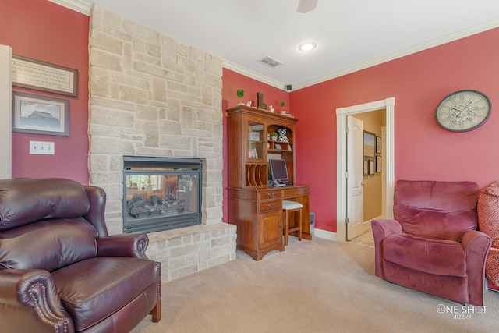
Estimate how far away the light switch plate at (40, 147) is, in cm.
200.6
